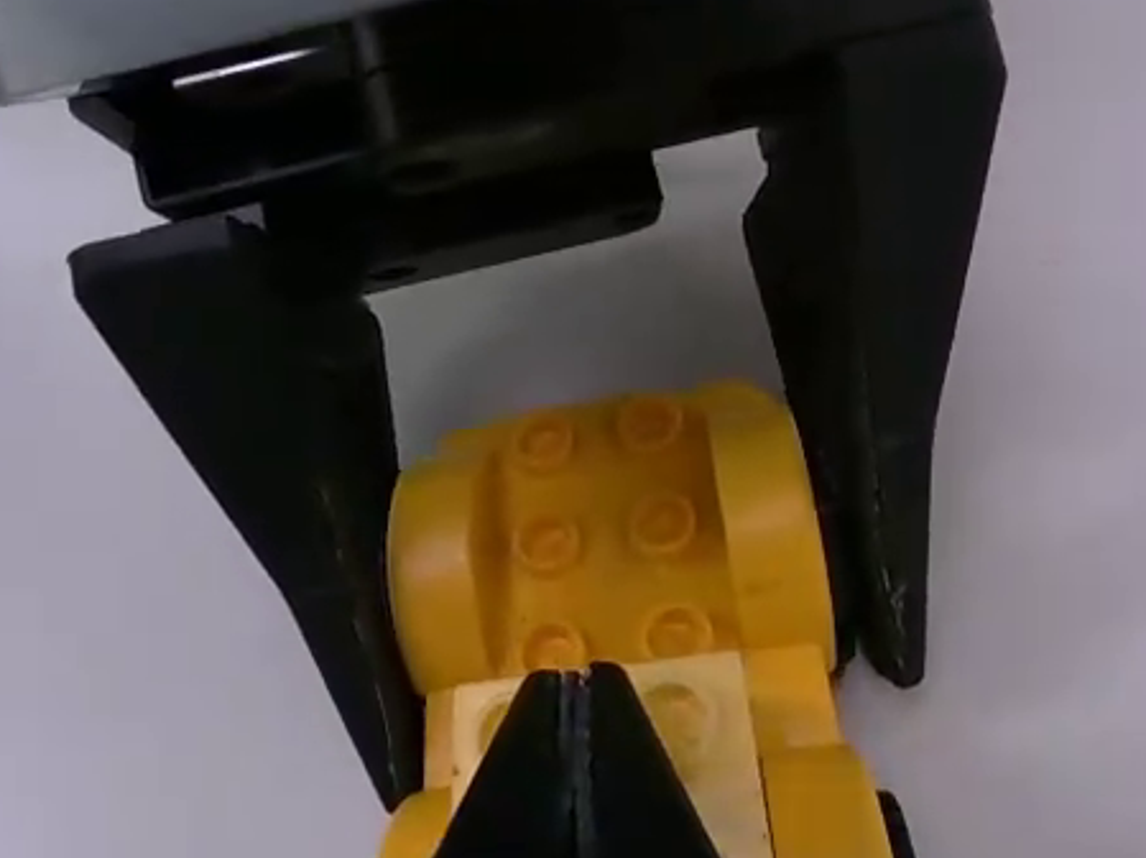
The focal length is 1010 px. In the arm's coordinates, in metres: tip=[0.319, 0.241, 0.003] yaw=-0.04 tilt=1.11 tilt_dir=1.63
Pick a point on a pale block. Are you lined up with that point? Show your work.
Pale block: at (710, 716)
Spot straight below the gripper: (647, 828)
Gap right in the image ~ 0.012 m
Gap up in the image ~ 0.004 m
Image right, in the arm's axes = (cos(yaw), sin(yaw)) = (cos(-0.04), sin(-0.04)) = (0.999, -0.040)
Image up, in the arm's axes = (-sin(yaw), cos(yaw)) = (0.040, 0.999)
Move = gap right * image right + gap up * image up = 0.012 * (0.999, -0.040) + 0.004 * (0.040, 0.999) = (0.012, 0.004) m
New position = tip + move = (0.319, 0.241) + (0.012, 0.004) = (0.331, 0.245) m
Distance to move = sqrt(0.012**2 + 0.004**2) = 0.013 m
Lined up (within 0.02 m)? 0.013 < 0.02, so yes
